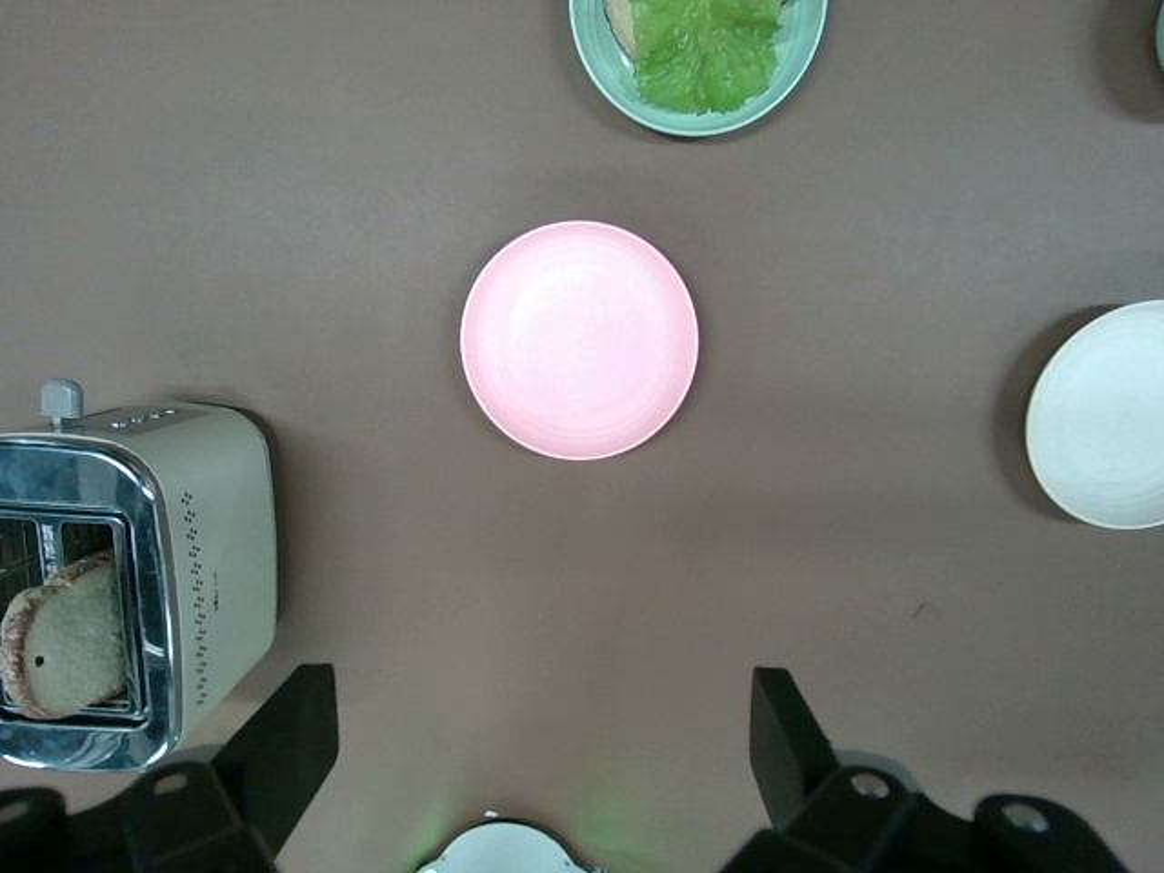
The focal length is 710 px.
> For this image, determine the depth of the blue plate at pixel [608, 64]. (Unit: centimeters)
55.7 cm
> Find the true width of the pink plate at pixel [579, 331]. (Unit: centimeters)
19.8 cm
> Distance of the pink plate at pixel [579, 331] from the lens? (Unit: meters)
0.610 m
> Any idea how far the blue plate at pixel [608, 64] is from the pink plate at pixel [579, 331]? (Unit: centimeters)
21.3 cm
